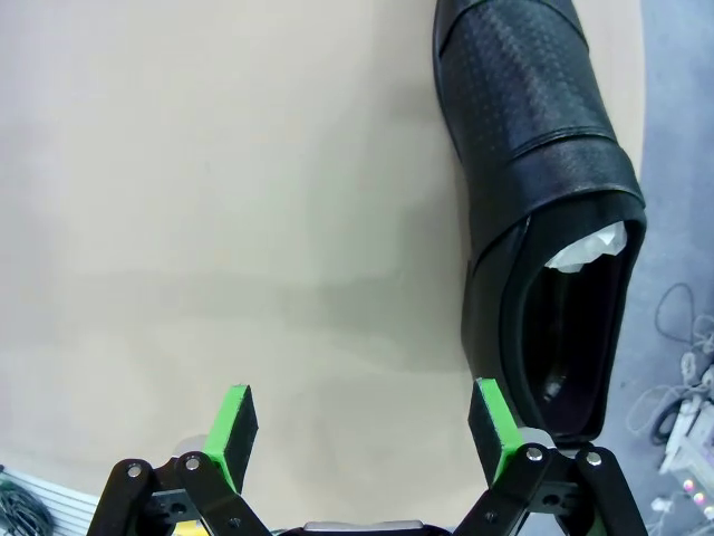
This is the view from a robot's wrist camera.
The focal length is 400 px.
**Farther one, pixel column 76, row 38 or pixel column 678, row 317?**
pixel column 678, row 317

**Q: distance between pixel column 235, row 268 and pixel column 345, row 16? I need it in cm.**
15.3 centimetres

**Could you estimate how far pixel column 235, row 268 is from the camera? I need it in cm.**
22.6 centimetres

